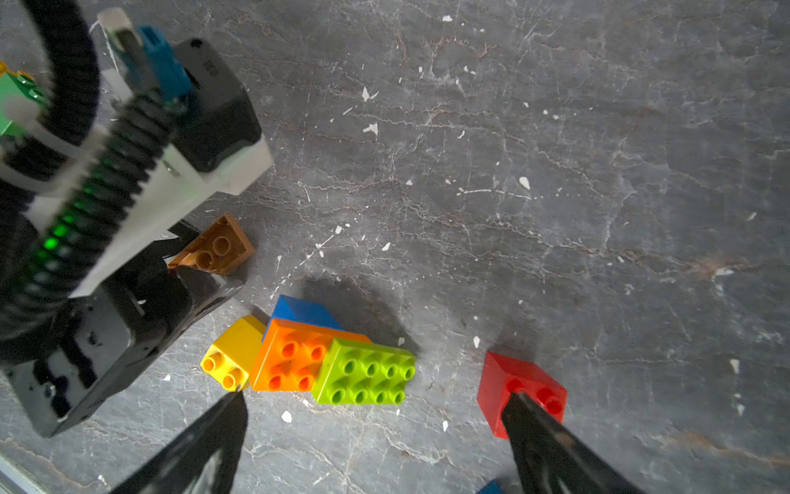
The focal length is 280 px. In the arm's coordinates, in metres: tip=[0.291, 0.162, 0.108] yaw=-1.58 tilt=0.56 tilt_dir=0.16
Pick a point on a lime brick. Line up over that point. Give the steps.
Lime brick: pixel (366, 373)
Spot straight below the gripper: (395, 345)
Offset right in the picture ≈ -0.014 m
Offset up in the picture ≈ -0.009 m
Picture right, in the arm's axes = (cos(yaw), sin(yaw)) = (cos(-1.58), sin(-1.58)) = (-0.009, -1.000)
Picture up, in the arm's axes = (-sin(yaw), cos(yaw)) = (1.000, -0.009)
Move = offset right * picture right + offset up * picture up = -0.014 * (-0.009, -1.000) + (-0.009) * (1.000, -0.009) = (-0.009, 0.014) m
New position = tip + move = (0.291, 0.162) + (-0.009, 0.014) = (0.282, 0.176) m
Distance to move = sqrt((-0.009)^2 + 0.014^2) = 0.017 m
Lined up already (within 0.02 m)? 0.017 < 0.02, so yes
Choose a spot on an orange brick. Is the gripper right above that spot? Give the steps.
Orange brick: pixel (286, 367)
Spot straight below the gripper: (395, 345)
Offset right in the picture ≈ -0.052 m
Offset up in the picture ≈ -0.002 m
Picture right, in the arm's axes = (cos(yaw), sin(yaw)) = (cos(-1.58), sin(-1.58)) = (-0.009, -1.000)
Picture up, in the arm's axes = (-sin(yaw), cos(yaw)) = (1.000, -0.009)
Move = offset right * picture right + offset up * picture up = -0.052 * (-0.009, -1.000) + (-0.002) * (1.000, -0.009) = (-0.002, 0.052) m
New position = tip + move = (0.291, 0.162) + (-0.002, 0.052) = (0.289, 0.214) m
Distance to move = sqrt((-0.002)^2 + 0.052^2) = 0.052 m
Lined up (within 0.02 m)? 0.052 >= 0.02, so no
